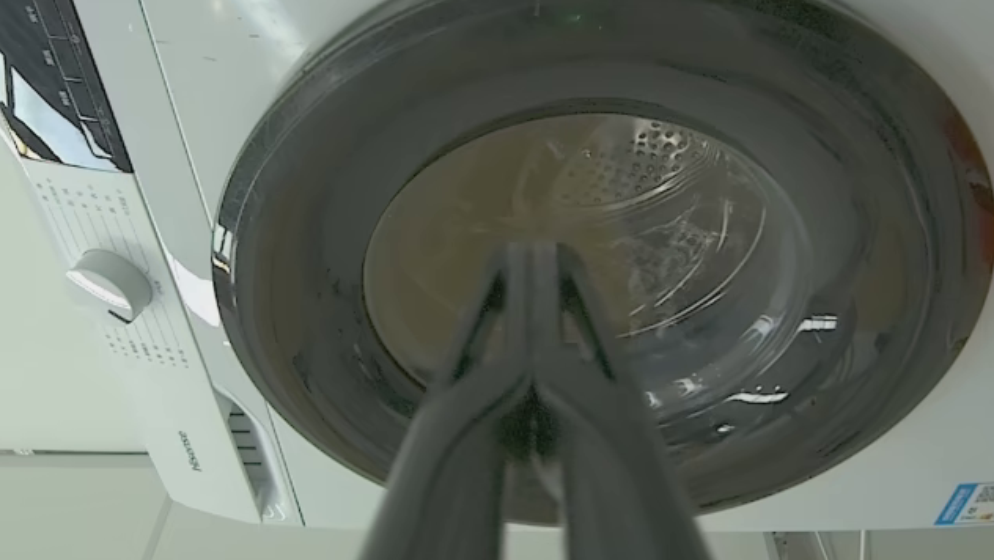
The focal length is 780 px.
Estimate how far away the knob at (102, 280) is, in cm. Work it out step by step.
Actual size ≈ 5.3 cm
Edge pixels: (75, 264), (145, 306)
Apparent size = √((145 − 75)² + (306 − 264)²) = 82 px
Distance = focal length × actual size / apparent size = 780 × 5.3 / 82 = 50.4 cm
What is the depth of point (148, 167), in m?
0.479
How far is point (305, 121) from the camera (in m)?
0.400
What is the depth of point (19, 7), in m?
0.420
